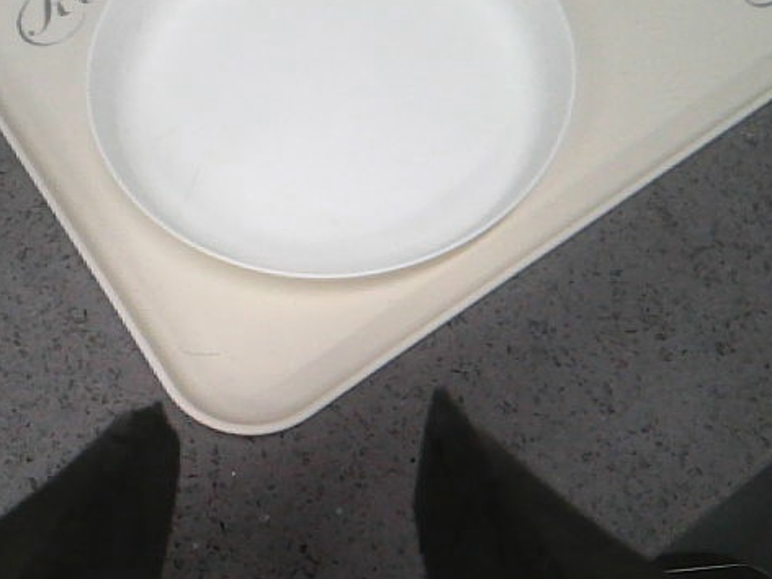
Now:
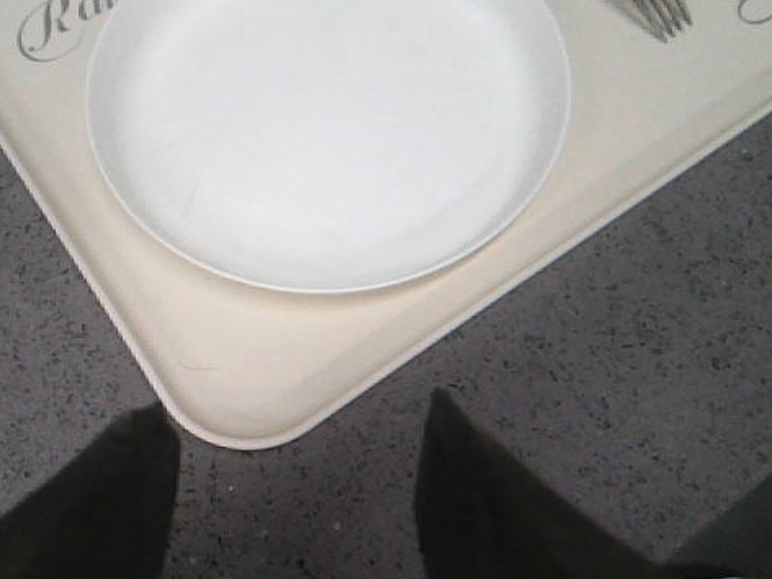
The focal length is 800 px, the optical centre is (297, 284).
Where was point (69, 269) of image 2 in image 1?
[71, 254]
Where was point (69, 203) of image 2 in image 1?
[70, 188]
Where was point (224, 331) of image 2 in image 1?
[226, 316]
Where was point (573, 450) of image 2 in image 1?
[576, 435]
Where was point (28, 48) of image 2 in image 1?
[28, 32]
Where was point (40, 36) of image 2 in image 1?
[40, 20]
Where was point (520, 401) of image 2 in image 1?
[523, 386]
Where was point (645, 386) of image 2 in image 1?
[648, 372]
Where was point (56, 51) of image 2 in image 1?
[56, 35]
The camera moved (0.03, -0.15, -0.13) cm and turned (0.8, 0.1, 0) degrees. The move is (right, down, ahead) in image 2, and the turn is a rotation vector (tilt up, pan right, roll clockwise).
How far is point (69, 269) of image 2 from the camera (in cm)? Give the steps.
Match in image 1: (71, 254)
Lens distortion: small
With the camera's turn undone = (71, 254) rotated by (-0.8, -0.1, 0) degrees = (70, 265)
Parallax in y = 265 - 269 = -4 px, too small to triangulate
Depth by eye ~ 30.4 cm
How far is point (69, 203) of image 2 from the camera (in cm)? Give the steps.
Match in image 1: (70, 188)
Lens distortion: small
With the camera's turn undone = (70, 188) rotated by (-0.8, -0.1, 0) degrees = (69, 199)
Parallax in y = 199 - 203 = -4 px, too small to triangulate
Depth by eye ~ 31.5 cm
